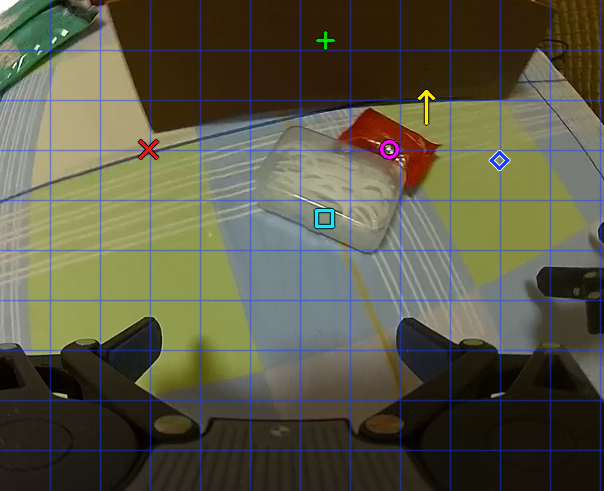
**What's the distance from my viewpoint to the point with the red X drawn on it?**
249 mm.

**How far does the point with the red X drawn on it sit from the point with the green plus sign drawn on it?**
152 mm.

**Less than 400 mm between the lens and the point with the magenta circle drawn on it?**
Yes.

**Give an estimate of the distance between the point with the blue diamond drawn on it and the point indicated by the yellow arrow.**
85 mm.

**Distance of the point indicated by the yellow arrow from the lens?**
276 mm.

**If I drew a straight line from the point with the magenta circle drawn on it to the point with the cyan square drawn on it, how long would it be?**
71 mm.

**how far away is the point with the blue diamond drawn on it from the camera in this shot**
266 mm.

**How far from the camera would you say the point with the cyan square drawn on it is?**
214 mm.

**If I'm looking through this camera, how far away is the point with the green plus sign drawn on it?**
211 mm.

